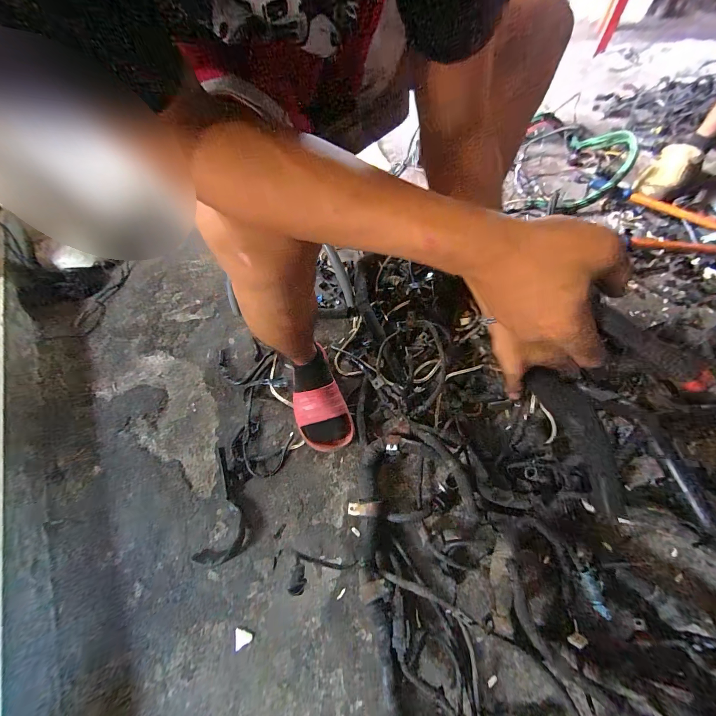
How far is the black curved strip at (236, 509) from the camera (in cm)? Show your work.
Edges: (223, 447), (196, 563)
Physical size ≈ 22.6 cm
Apparent size = √((223 - 196)² + (563 - 447)²) = 119 px
Focal length ≈ 300 px
Distance from the camera = focal length × physical size / apparent size = 300 × 22.6 / 119 = 57.0 cm
